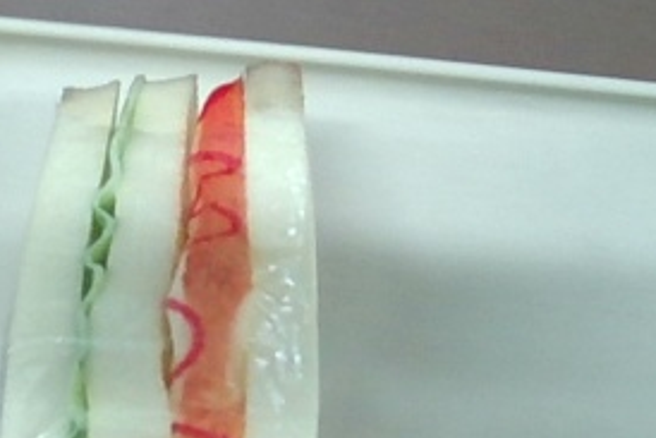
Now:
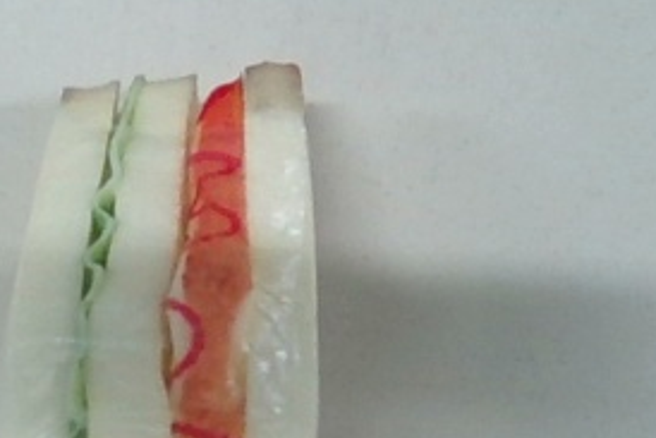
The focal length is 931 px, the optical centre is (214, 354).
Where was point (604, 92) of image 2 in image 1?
out of view
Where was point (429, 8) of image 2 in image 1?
out of view
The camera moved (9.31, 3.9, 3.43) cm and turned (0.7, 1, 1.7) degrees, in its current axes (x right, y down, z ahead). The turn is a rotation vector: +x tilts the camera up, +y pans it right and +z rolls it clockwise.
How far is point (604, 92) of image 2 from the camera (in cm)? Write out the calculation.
Same point in image 1: out of view, so can't triangulate
Estimated depth ≈ 20.7 cm
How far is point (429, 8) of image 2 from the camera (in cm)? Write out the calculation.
Same point in image 1: out of view, so can't triangulate
Estimated depth ≈ 20.2 cm
